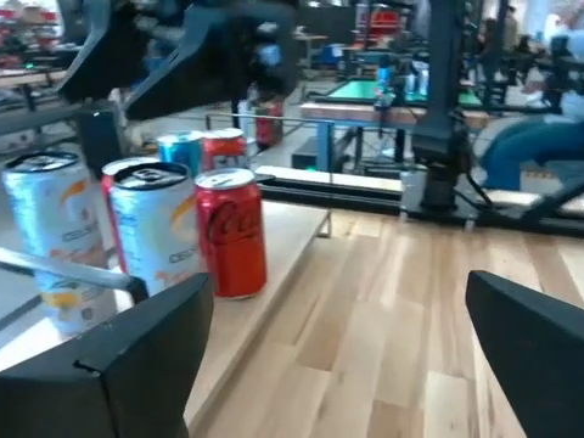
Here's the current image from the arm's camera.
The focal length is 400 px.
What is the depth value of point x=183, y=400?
3.5 in
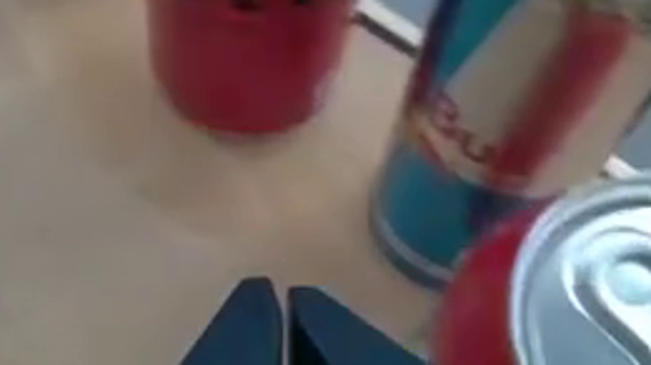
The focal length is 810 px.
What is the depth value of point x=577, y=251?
5.3 in
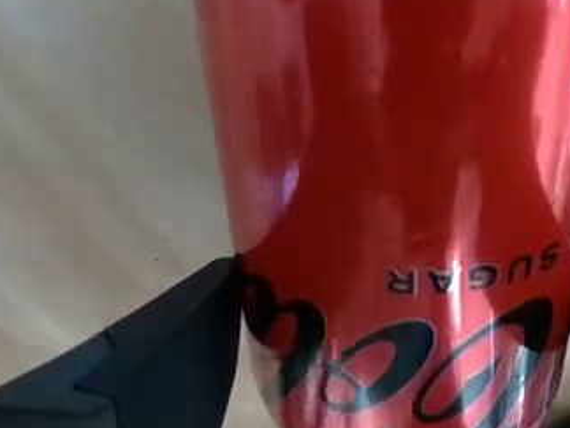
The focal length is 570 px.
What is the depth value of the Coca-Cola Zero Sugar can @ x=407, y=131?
2.6 in
